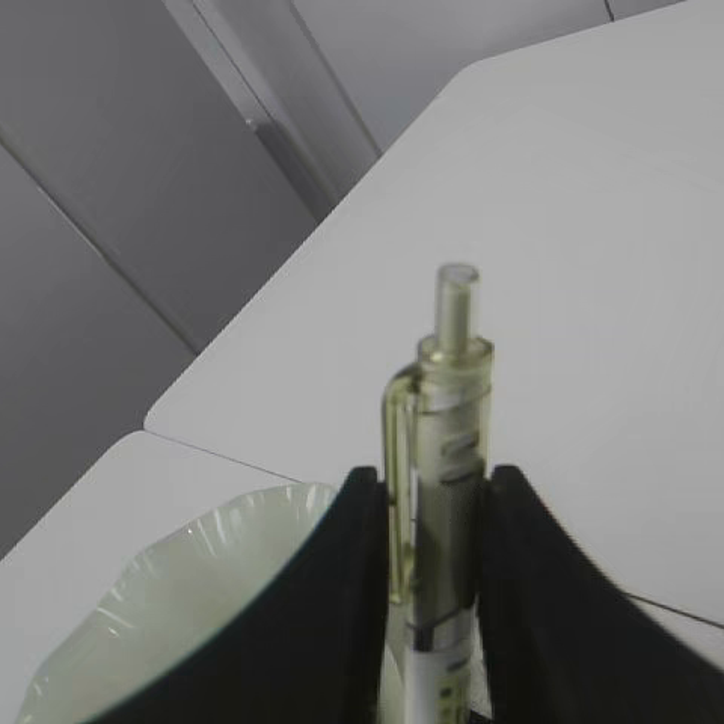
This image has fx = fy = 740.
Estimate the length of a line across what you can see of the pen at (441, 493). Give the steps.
True span ≈ 1.3 cm
Opposite edges: (390, 491), (477, 496)
Span in pixels = √((477 - 390)² + (496 - 491)²) = 87 px
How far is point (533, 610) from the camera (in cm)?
7.7
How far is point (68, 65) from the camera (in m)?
1.027
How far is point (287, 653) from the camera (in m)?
0.070
